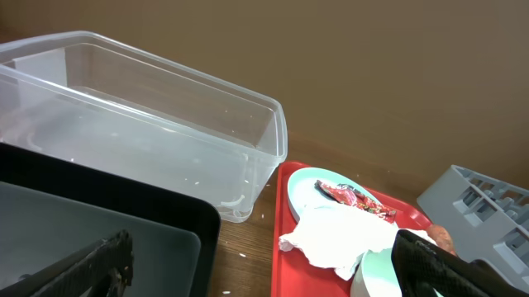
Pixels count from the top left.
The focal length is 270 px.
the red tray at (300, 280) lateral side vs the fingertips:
Right
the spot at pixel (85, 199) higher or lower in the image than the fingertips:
Higher
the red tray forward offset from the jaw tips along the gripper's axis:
5.1in
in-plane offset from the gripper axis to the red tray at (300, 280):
Right by 1.5in and down by 7.3in
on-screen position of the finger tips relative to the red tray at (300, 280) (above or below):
Above
